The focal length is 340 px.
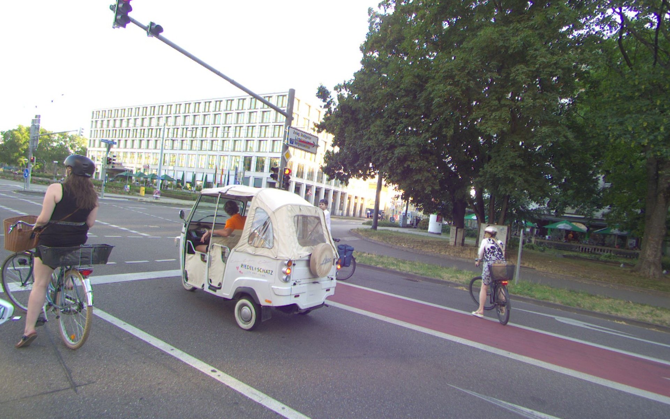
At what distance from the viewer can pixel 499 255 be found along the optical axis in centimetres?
648

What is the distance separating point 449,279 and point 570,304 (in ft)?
9.92

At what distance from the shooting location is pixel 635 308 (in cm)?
919

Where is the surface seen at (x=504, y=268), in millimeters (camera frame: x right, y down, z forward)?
(3024, 857, 6185)

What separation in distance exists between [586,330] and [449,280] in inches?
151

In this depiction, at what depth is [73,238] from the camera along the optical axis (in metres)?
3.24

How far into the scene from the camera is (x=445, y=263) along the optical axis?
47.0ft

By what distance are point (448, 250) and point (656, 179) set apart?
901 cm

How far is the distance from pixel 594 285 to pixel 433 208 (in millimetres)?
9689

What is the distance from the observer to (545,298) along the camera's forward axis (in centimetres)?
903

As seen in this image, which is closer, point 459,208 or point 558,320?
point 558,320

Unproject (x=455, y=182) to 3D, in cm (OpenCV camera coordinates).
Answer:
(680, -201, 1970)

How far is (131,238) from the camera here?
36.9ft

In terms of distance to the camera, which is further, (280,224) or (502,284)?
(502,284)

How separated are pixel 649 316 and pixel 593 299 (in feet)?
5.06

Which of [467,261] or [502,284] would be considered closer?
[502,284]

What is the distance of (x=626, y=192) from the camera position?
18.6m

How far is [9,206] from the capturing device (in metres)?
14.8

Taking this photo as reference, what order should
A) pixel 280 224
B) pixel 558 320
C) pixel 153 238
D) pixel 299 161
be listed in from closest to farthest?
pixel 280 224
pixel 558 320
pixel 153 238
pixel 299 161

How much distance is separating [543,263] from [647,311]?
21.3 feet

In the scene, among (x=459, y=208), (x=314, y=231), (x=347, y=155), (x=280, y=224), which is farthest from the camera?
(x=459, y=208)

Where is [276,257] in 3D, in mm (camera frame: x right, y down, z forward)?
(-699, 430, 4036)

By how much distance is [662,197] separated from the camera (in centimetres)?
1386
